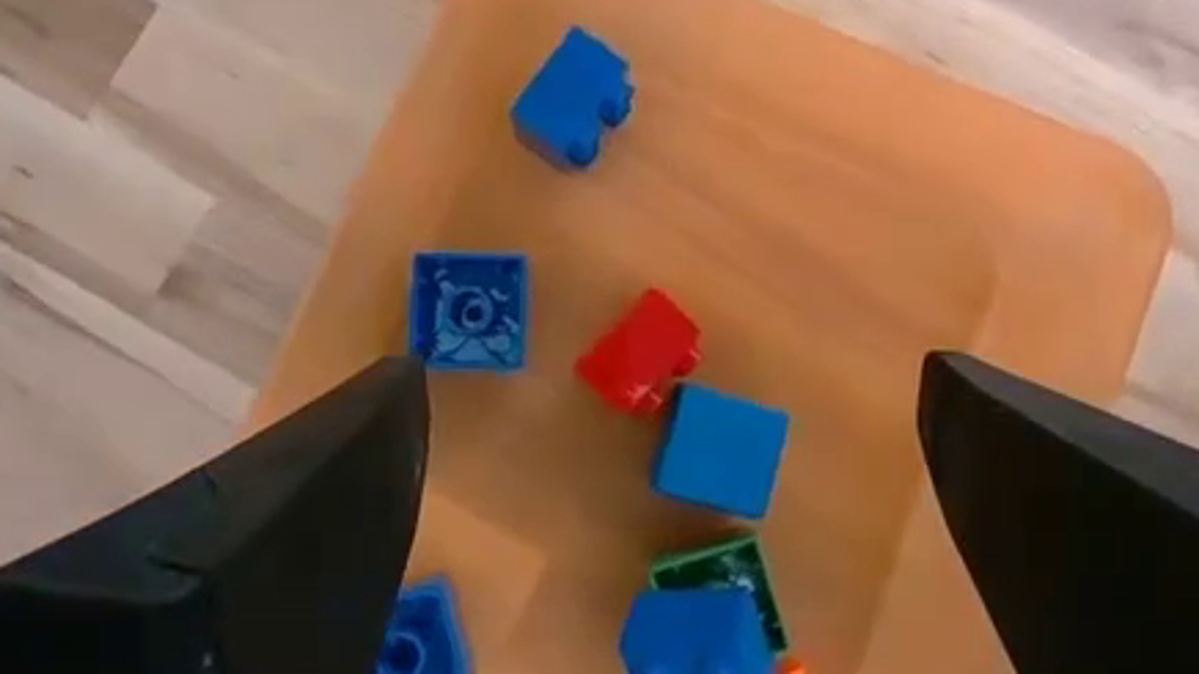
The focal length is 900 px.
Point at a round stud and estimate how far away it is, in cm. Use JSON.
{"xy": [466, 314], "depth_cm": 24.0}
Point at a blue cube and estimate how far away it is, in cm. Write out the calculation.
Pixel: (576, 100)
Endpoints: (540, 152), (613, 49)
Size in pixels = sqrt((613 - 540)^2 + (152 - 49)^2) = 126 px
Real size ≈ 3.6 cm
Distance = focal length * real size / size in pixels = 900 * 3.6 / 126 = 25.7 cm
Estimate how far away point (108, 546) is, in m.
0.062
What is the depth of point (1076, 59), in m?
0.295
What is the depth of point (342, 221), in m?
0.279
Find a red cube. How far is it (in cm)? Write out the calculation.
Pixel: (639, 350)
Endpoints: (603, 400), (687, 316)
Size in pixels = sqrt((687 - 603)^2 + (400 - 316)^2) = 119 px
Real size ≈ 3.2 cm
Distance = focal length * real size / size in pixels = 900 * 3.2 / 119 = 24.2 cm
